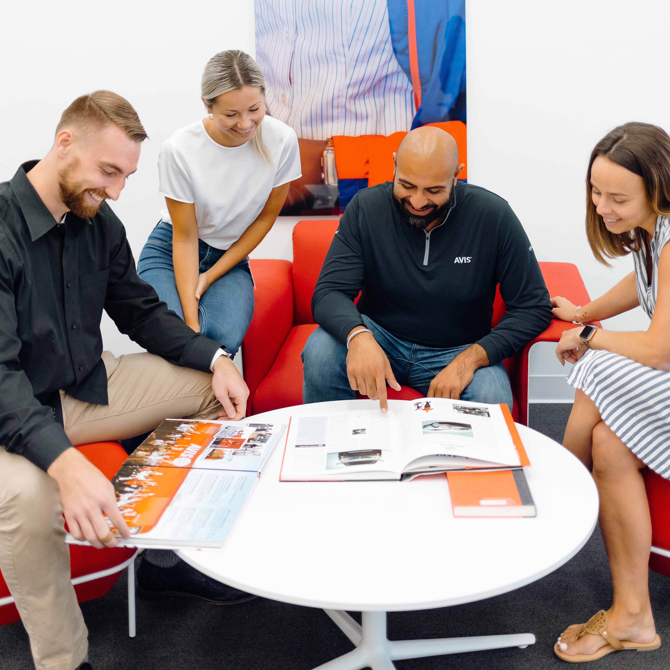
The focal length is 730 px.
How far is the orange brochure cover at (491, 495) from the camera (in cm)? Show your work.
Endpoints: (449, 495), (530, 491)
Actual span: about 15.1 cm
Span in the image = sqrt((530 - 449)^2 + (495 - 491)^2) = 81 px
Distance from the camera = focal length * actual span / span in the image = 730 * 15.1 / 81 = 136.1 cm
